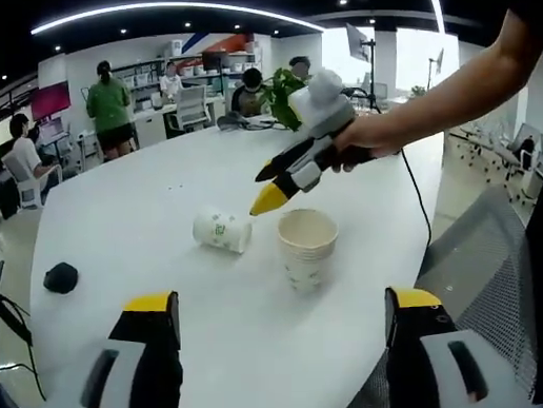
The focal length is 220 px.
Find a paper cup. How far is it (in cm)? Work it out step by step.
Pixel: (217, 228)
Endpoints: (217, 247), (226, 212)
Size in pixels = √((226 - 217)² + (247 - 212)²) = 36 px
Actual size ≈ 6.1 cm
Distance = focal length · actual size / size in pixels = 220 · 6.1 / 36 = 37.3 cm
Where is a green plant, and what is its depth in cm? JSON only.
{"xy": [278, 88], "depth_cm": 80.1}
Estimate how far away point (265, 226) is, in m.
0.438
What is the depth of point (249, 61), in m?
5.656
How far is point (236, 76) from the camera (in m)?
5.405
